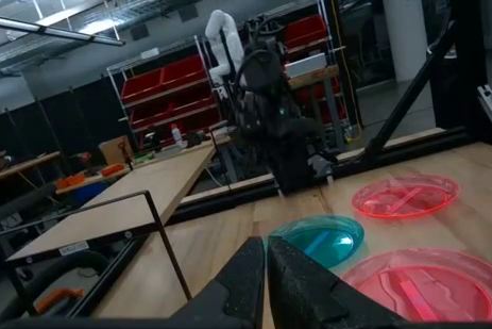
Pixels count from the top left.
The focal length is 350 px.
So is the teal plate at [327, 235] left of the fingers, or right of them? Return JSON.
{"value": "right"}
depth from camera for the teal plate at [327, 235]
In inches, please. Return JSON.
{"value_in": 20.3}
